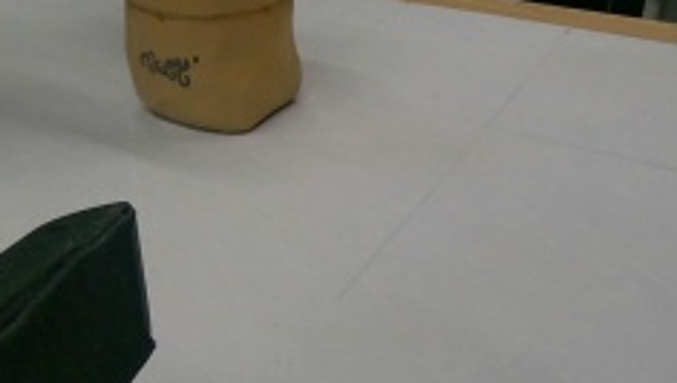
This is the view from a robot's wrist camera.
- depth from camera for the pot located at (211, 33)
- 28.1 cm
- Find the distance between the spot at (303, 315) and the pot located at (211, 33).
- 14.0 cm
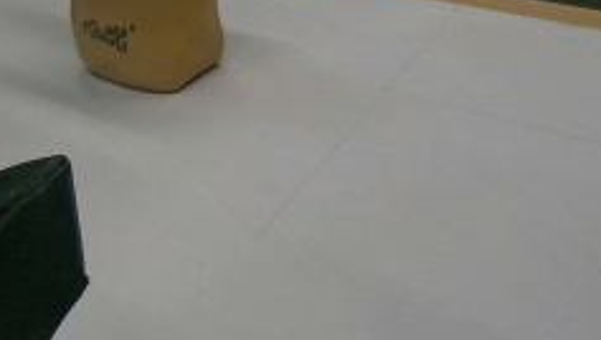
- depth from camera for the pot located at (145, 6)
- 27.3 cm
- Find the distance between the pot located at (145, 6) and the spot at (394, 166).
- 14.5 cm
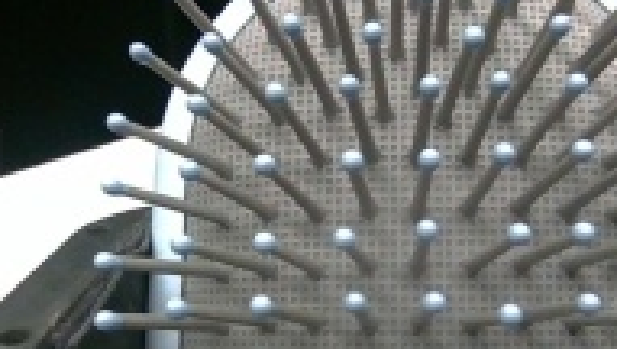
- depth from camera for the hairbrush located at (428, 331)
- 7.9 cm
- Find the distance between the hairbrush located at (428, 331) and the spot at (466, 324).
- 0.5 cm
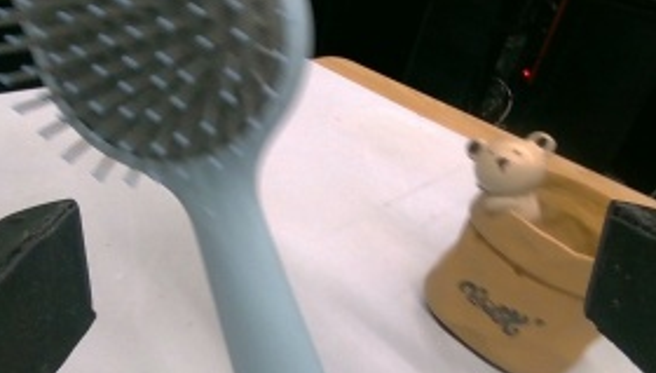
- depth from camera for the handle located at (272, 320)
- 14.2 cm
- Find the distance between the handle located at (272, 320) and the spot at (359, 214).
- 19.9 cm
